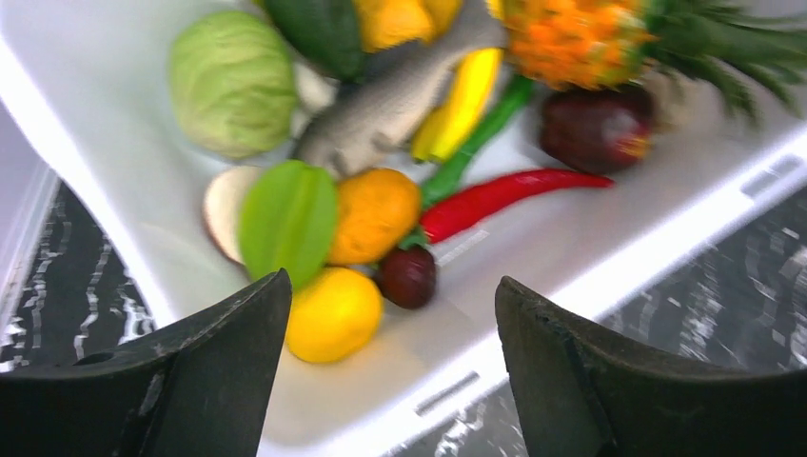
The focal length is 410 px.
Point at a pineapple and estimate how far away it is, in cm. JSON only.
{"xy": [571, 39], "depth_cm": 25.8}
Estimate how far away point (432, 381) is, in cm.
20.7
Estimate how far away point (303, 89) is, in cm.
31.2
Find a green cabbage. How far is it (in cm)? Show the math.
Pixel: (231, 81)
Edge pixels: (171, 95), (294, 73)
Apparent size = √((294 - 171)² + (95 - 73)²) = 125 px
Physical size ≈ 8.1 cm
Depth = focal length · physical size / apparent size = 410 · 8.1 / 125 = 26.6 cm
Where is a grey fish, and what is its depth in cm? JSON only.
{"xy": [385, 109], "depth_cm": 29.5}
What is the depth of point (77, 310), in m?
0.341
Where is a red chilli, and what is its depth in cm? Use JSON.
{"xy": [496, 195], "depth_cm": 32.8}
